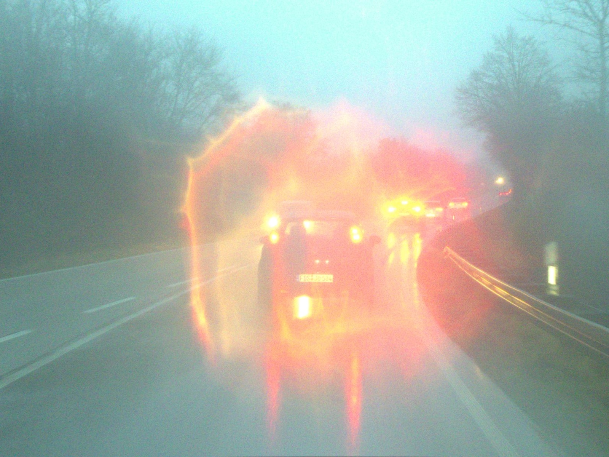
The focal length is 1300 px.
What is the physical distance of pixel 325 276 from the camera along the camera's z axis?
56.8 ft

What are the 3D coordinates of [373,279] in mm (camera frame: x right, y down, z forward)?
(911, 671, 17290)

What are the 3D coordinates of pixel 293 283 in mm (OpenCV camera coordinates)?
(-150, 733, 17386)

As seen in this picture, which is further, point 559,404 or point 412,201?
point 412,201

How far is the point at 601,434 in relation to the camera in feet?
28.7

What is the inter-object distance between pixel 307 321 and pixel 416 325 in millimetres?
1968

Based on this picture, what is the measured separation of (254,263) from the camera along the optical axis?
1717 centimetres

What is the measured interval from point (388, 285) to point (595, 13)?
1387cm

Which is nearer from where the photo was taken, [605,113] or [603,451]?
[603,451]

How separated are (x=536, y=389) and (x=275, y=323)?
6.88 metres

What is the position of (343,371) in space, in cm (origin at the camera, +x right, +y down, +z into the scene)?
(53, 188, 1736)

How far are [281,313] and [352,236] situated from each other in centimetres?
139

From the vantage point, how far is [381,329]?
1730 centimetres

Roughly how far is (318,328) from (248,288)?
1073 mm

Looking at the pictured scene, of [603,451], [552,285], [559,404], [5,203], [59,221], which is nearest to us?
[603,451]

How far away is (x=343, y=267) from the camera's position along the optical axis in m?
17.3

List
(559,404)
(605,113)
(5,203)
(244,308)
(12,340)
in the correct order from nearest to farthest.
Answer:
(559,404), (12,340), (244,308), (605,113), (5,203)

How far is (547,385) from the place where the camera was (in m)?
10.8

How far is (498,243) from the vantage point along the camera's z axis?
43.3ft

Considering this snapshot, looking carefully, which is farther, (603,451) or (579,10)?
(579,10)

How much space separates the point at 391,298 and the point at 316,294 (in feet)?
3.22

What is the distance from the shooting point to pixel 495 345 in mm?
13541

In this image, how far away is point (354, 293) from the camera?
17.3 meters
